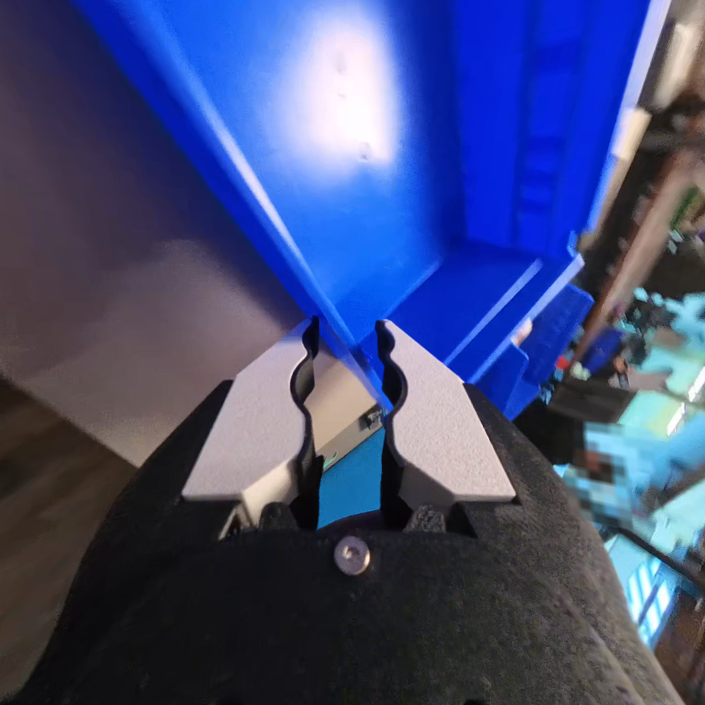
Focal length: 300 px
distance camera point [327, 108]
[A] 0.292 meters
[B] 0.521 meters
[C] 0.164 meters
[C] 0.164 meters
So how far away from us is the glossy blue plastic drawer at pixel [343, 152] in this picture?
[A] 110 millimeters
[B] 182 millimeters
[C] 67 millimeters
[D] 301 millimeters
[B] 182 millimeters
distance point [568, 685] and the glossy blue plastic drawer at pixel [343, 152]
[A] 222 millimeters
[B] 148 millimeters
[A] 222 millimeters
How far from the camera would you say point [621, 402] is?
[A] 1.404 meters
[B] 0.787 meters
[A] 1.404 meters
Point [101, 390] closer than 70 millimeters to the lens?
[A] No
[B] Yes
[A] No
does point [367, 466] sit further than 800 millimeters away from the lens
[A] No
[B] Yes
[A] No
